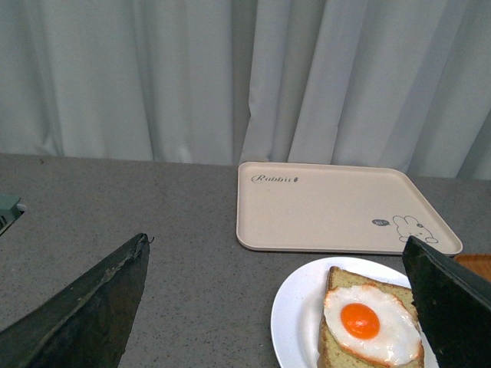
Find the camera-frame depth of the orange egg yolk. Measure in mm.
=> About 344 mm.
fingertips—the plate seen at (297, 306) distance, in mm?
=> About 307 mm.
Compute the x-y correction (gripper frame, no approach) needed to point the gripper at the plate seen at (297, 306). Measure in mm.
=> Right by 56 mm and down by 245 mm.
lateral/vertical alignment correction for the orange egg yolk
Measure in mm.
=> Right by 122 mm and down by 233 mm.
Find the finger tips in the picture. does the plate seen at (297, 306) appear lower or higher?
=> Lower.
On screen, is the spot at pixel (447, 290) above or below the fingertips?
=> Below.
